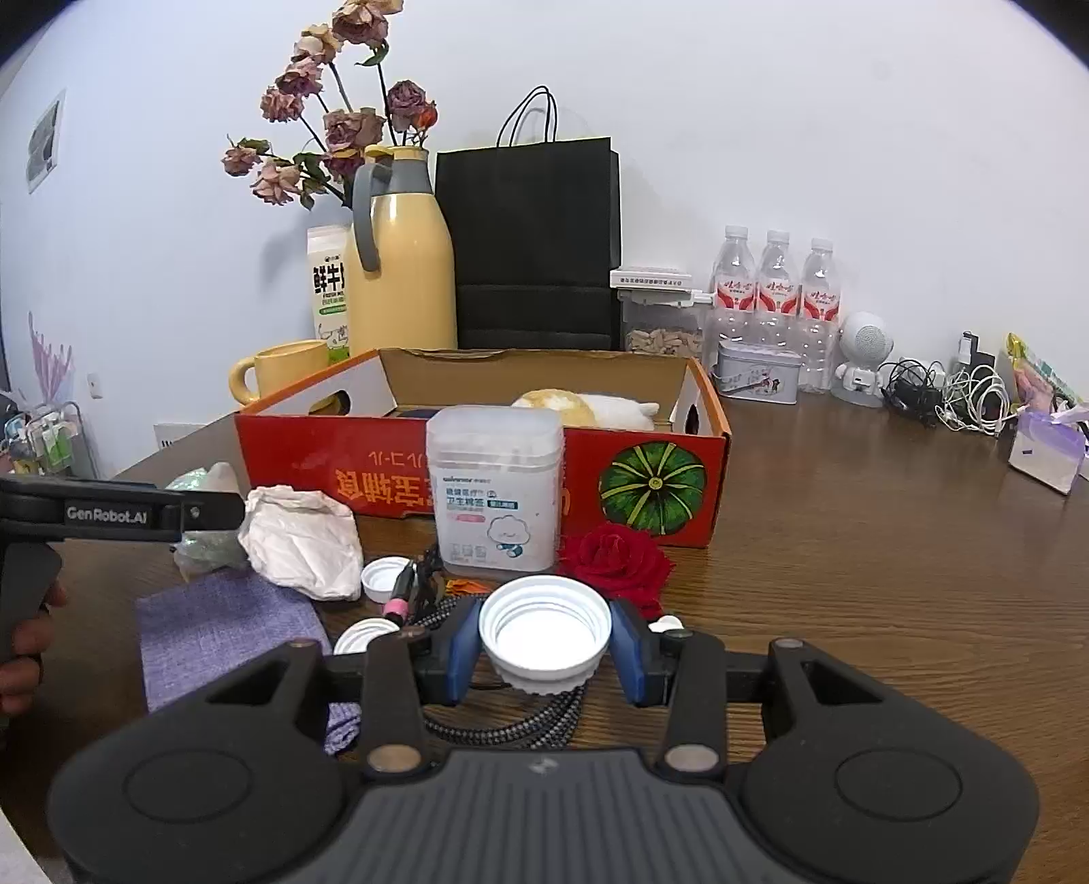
> If both sat the same distance from one lamp, which of the cotton-swab tub at column 497, row 490 or the white jar lid at column 543, row 633 would cast the larger shadow?
a. the cotton-swab tub
b. the white jar lid
a
> Which would need a smaller patch of clear table to be put down, the white jar lid at column 543, row 633 or the cotton-swab tub at column 497, row 490?
a. the white jar lid
b. the cotton-swab tub
a
